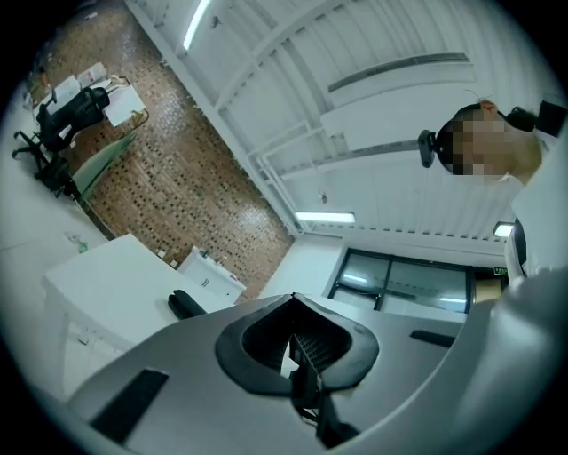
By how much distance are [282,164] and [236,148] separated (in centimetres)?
90.1

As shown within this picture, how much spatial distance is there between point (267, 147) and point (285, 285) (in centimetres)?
272.3

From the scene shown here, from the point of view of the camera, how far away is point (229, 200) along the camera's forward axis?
2.220 metres

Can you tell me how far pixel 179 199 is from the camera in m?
1.644

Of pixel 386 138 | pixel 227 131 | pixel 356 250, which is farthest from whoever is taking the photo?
pixel 356 250

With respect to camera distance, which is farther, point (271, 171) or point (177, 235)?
point (271, 171)

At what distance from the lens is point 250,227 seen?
2582 millimetres

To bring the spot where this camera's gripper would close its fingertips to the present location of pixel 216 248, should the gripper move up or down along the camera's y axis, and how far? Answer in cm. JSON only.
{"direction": "down", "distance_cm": 29.9}

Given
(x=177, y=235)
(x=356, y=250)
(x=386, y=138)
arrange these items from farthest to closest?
1. (x=356, y=250)
2. (x=177, y=235)
3. (x=386, y=138)

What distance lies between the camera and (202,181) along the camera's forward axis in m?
1.857

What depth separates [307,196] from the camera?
2.735 metres

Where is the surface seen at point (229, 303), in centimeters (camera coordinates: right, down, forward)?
(-38.6, 48.1, 74.9)

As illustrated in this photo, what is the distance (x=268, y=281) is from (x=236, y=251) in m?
1.127

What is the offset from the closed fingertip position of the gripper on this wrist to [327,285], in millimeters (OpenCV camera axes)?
(658, 996, 2177)

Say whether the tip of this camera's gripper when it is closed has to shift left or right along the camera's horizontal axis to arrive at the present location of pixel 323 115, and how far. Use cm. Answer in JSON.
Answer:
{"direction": "right", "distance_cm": 33.7}

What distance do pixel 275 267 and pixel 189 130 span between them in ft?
10.449

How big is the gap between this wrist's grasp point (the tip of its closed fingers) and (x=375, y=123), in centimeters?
155.3

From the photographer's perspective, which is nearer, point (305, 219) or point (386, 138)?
point (386, 138)

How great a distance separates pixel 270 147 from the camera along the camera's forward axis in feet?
7.097

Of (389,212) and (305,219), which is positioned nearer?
(389,212)

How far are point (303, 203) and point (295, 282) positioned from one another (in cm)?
169.1

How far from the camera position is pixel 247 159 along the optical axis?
7.554 ft

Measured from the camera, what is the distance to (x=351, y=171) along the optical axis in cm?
179.2

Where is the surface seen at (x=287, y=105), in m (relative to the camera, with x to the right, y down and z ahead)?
(-0.043, -1.677, 1.466)

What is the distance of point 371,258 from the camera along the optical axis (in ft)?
8.132

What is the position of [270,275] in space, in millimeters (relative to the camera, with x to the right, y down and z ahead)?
(-465, 1103, 3027)

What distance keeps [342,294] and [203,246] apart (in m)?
2.594
